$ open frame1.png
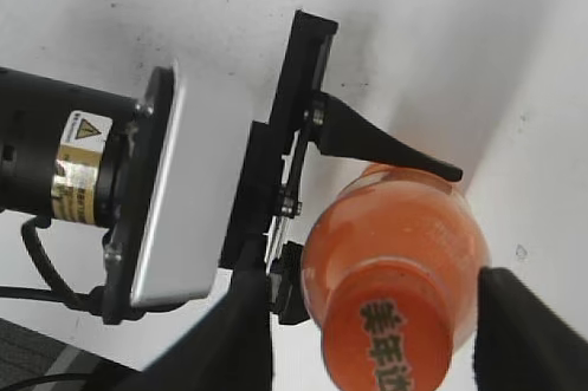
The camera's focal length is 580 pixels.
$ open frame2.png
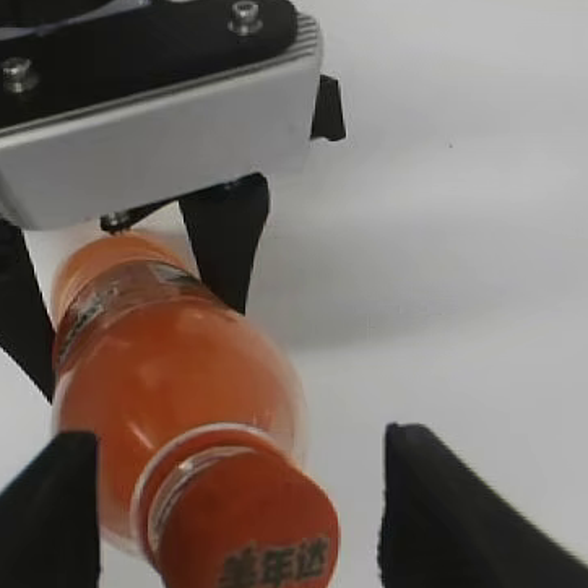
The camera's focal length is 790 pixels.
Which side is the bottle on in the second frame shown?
left
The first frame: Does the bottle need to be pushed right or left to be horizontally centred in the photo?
left
